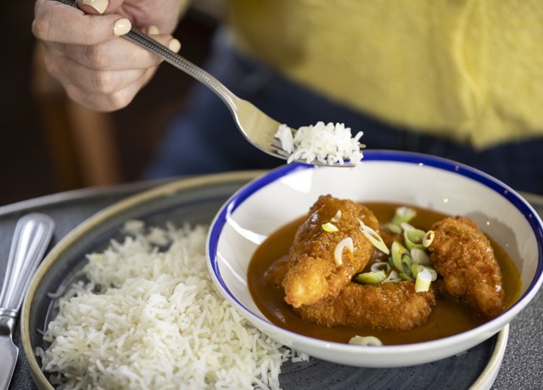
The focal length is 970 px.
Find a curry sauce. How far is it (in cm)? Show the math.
Pixel: (431, 330)
Endpoints: (248, 281), (517, 297)
Span in pixels = √((517 - 248)² + (297 - 281)²) = 269 px
Physical span ≈ 13.7 cm
Depth = focal length × physical span / span in pixels = 970 × 13.7 / 269 = 49.4 cm
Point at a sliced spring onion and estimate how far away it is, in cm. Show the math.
Pixel: (373, 237)
Endpoints: (357, 218), (388, 253)
Span in pixels = √((388 - 357)² + (253 - 218)²) = 47 px
Physical span ≈ 2.5 cm
Depth = focal length × physical span / span in pixels = 970 × 2.5 / 47 = 51.6 cm
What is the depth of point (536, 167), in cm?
71.0
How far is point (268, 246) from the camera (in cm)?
54.5
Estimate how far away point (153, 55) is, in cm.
54.8
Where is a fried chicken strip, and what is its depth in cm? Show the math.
Pixel: (372, 308)
Endpoints: (296, 311), (433, 303)
Span in pixels = √((433 - 296)² + (311 - 303)²) = 137 px
Physical span ≈ 6.8 cm
Depth = focal length × physical span / span in pixels = 970 × 6.8 / 137 = 48.1 cm
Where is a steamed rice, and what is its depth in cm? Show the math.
Pixel: (321, 143)
Endpoints: (275, 136), (362, 147)
Span in pixels = √((362 - 275)² + (147 - 136)²) = 88 px
Physical span ≈ 4.7 cm
Depth = focal length × physical span / span in pixels = 970 × 4.7 / 88 = 51.8 cm
